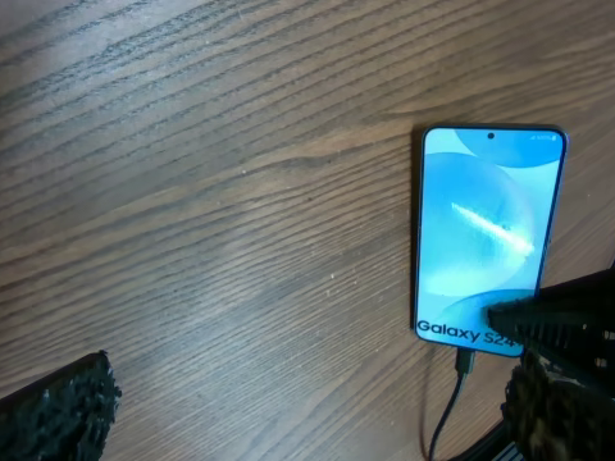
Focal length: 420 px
In the wrist camera view, aligning the jaws with the phone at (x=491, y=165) takes a move of 3.8 inches right and 0.1 inches up.
Along the tool axis, the phone sits beyond the tool tip by 6.2 inches.
